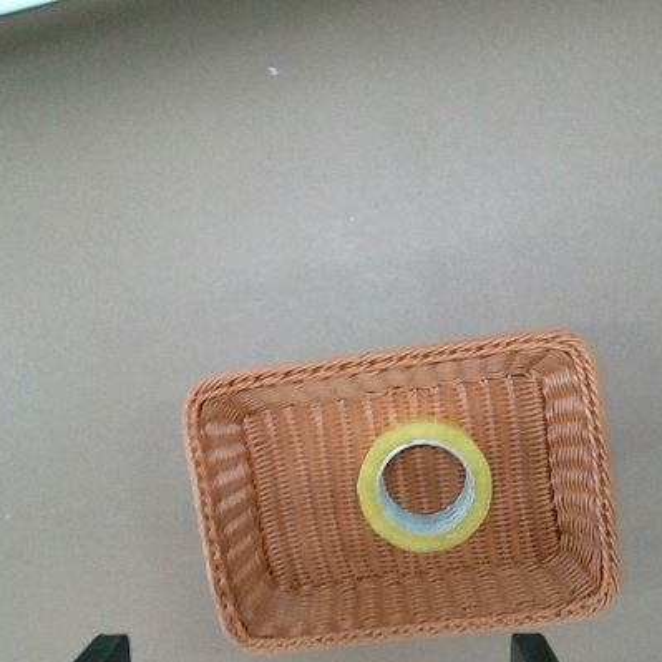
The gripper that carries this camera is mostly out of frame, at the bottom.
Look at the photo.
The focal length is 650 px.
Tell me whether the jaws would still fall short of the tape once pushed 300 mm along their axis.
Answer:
Yes.
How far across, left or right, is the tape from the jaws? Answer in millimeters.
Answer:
55 mm right.
